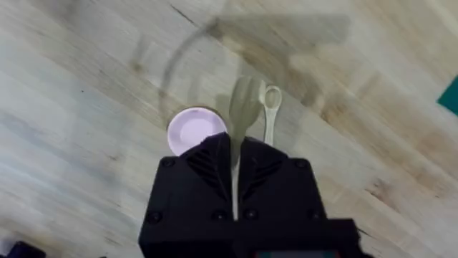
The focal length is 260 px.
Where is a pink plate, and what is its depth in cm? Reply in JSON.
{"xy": [193, 129], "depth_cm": 34.8}
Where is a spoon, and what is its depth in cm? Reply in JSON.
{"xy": [272, 114], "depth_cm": 35.0}
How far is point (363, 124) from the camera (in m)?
0.365
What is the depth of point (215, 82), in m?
0.335
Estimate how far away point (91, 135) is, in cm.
34.9
